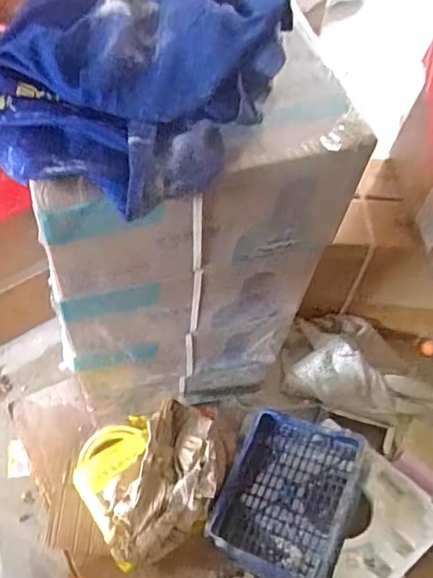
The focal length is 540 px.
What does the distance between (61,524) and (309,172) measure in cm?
103.2

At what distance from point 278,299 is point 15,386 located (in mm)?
822

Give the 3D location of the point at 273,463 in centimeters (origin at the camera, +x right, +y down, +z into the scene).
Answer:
(13.1, 43.1, 132.2)

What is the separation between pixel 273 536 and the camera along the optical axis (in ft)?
3.956

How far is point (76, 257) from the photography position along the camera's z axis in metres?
0.795

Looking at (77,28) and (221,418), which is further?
(221,418)

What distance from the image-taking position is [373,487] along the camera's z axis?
55.09 inches

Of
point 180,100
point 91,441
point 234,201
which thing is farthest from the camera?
point 91,441

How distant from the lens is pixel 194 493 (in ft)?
3.967

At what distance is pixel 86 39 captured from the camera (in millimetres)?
796

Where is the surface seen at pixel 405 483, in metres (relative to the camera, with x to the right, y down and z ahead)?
(0.462, 0.497, 1.417)

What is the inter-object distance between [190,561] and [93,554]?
0.246 m

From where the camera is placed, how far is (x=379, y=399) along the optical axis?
154.3cm

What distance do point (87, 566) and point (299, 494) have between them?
0.552 m

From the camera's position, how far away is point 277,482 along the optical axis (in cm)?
129.1

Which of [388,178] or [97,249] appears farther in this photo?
[388,178]

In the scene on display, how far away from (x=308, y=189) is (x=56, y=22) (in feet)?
1.436

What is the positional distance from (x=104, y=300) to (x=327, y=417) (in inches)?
32.90

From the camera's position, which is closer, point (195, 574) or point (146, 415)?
point (195, 574)

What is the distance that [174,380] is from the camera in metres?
1.315

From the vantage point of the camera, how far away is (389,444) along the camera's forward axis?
1477 mm

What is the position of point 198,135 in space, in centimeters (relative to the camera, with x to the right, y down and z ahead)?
(-3.2, -19.7, 75.9)

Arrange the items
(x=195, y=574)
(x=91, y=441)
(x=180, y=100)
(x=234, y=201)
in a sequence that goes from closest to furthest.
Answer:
(x=180, y=100) < (x=234, y=201) < (x=195, y=574) < (x=91, y=441)
